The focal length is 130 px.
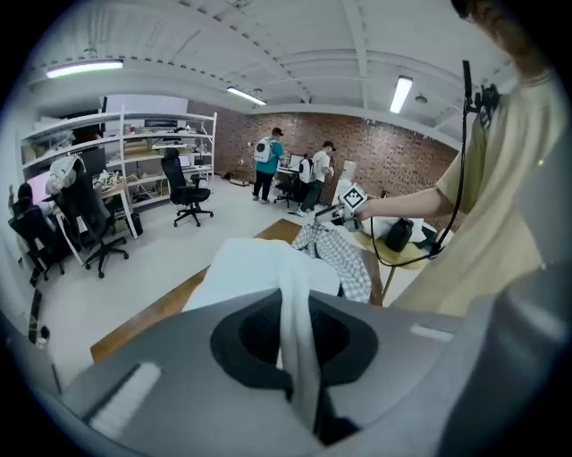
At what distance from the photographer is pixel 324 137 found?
8.693 ft

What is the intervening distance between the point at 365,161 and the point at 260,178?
7.265 feet

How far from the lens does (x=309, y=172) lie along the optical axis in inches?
83.22

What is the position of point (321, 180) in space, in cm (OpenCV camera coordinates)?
(55.1, -69.7, 213.2)

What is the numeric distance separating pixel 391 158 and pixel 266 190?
2.683m

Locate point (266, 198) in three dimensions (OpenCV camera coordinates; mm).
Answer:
(-397, -452, 2463)

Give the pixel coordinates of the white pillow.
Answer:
(295, 295)

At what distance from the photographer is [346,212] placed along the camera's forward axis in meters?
0.437

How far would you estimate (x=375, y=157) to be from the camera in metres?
2.392

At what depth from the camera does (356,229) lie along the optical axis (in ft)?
1.507

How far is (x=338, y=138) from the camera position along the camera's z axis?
100.85 inches

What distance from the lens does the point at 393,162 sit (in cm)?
227.3

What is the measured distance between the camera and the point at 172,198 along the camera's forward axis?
120.1cm
